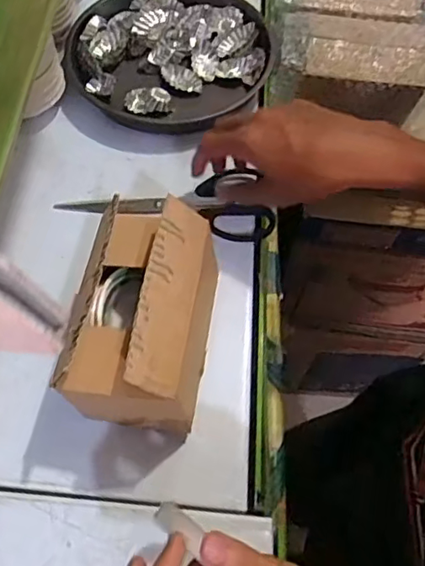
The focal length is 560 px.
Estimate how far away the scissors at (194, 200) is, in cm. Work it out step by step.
Opposite edges: (54, 204), (276, 223)
True size across the line of sight ≈ 20.1 cm
Size in pixels = √((276 − 54)² + (223 − 204)²) = 223 px
Distance = focal length × true size / size in pixels = 560 × 20.1 / 223 = 50.5 cm
